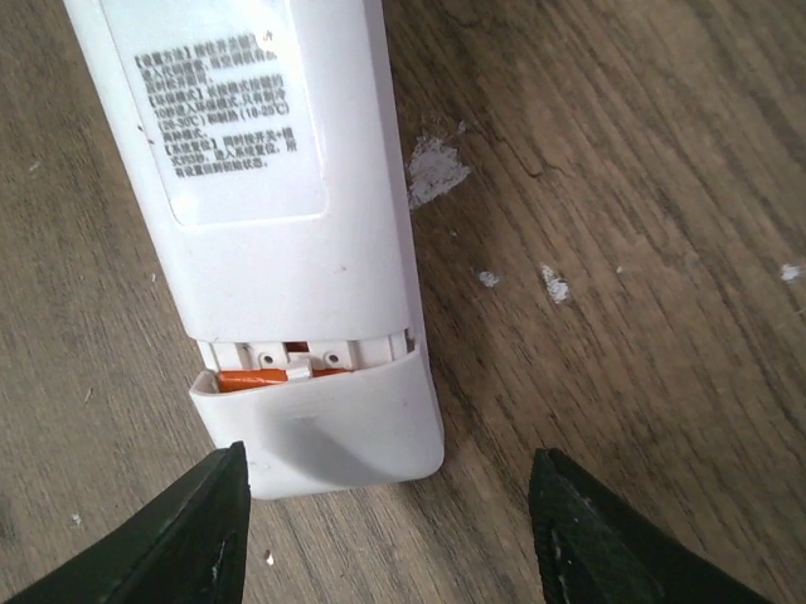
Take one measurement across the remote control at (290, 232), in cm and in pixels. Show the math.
Physical span ~ 5.2 cm
Opposite edges: (156, 252), (408, 215)
Span in pixels = sqrt((408 - 156)**2 + (252 - 215)**2) = 255 px
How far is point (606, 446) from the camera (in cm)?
11.9
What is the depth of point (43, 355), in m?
0.153
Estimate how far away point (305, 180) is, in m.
0.087
